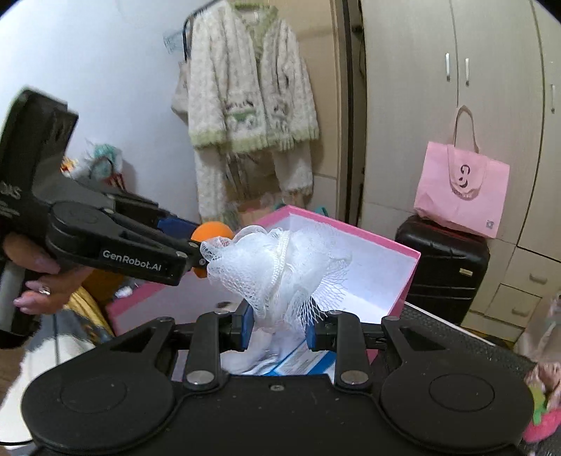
Does the spot at (x=112, y=182) appear closer to the camera than the spot at (x=379, y=80) in this picture? Return a boolean.
Answer: false
Does the spot at (x=395, y=93) appear closer to the camera than the spot at (x=319, y=152) in this picture? Return a boolean.
Answer: true
Does the spot at (x=441, y=253) appear closer to the camera than the spot at (x=266, y=67) in this picture? Return a boolean.
Answer: true
From this vantage point, how far off is the spot at (x=384, y=128), in centimeters?
Answer: approximately 87.2 centimeters
